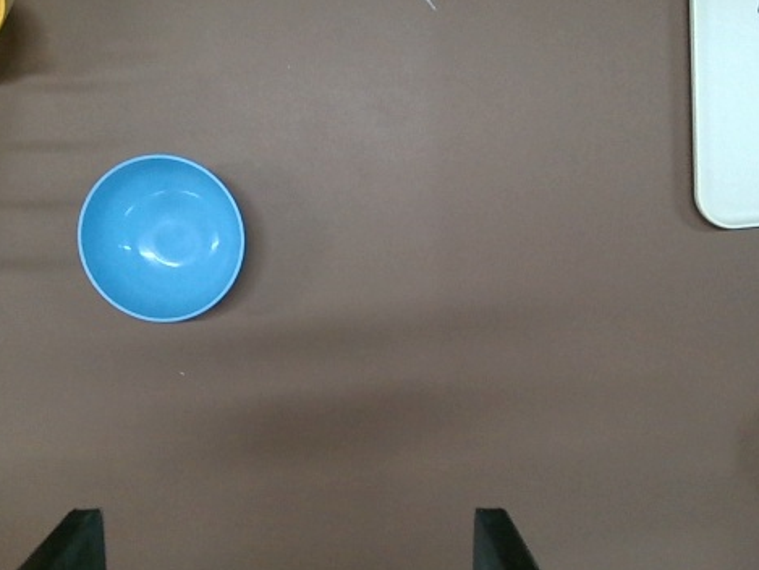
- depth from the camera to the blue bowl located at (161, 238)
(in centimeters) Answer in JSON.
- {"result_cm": 53.8}
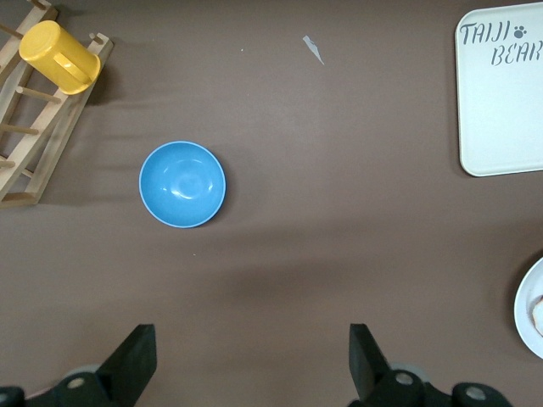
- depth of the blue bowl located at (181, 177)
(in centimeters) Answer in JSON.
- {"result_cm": 54.0}
